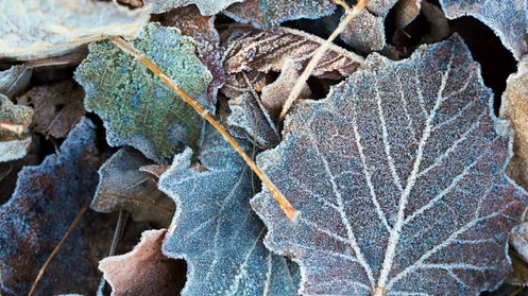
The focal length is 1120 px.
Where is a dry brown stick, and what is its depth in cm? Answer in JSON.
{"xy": [210, 120], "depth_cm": 21.7}
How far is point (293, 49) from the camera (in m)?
0.226
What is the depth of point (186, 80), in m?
0.224
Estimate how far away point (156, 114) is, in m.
0.229
